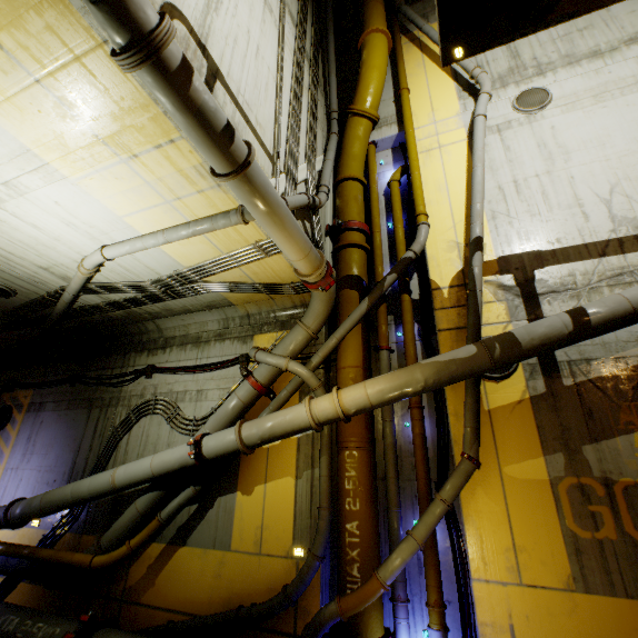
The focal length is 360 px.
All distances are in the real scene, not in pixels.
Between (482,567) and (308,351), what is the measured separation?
15.7 ft

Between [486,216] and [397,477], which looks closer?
[397,477]

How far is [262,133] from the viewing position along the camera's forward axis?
622 cm

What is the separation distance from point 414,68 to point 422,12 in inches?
109

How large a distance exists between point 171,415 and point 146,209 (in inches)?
203

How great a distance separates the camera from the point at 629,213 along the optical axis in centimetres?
674

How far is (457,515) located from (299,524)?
281 centimetres

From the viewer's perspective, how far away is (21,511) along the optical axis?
7748mm

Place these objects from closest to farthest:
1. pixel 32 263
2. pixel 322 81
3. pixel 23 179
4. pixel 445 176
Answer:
pixel 23 179 < pixel 32 263 < pixel 445 176 < pixel 322 81

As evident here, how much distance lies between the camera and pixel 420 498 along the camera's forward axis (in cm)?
623

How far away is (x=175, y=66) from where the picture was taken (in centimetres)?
327

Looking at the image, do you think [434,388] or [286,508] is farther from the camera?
[286,508]

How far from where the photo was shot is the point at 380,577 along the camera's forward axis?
541 centimetres

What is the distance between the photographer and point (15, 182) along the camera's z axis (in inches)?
207

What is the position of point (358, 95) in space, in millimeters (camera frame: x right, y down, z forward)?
(1061, -6108, 9505)

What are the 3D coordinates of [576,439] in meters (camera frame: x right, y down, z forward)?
(4.01, 1.87, 5.73)

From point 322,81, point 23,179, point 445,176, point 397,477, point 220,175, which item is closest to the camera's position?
point 220,175

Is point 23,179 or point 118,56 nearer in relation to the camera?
point 118,56

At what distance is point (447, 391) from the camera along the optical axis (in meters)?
6.69

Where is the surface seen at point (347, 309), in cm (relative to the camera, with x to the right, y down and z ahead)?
(61, -22, 784)

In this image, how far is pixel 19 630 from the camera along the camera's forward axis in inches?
259

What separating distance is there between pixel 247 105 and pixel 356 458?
6433 mm

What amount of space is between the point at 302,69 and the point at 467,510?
1007cm
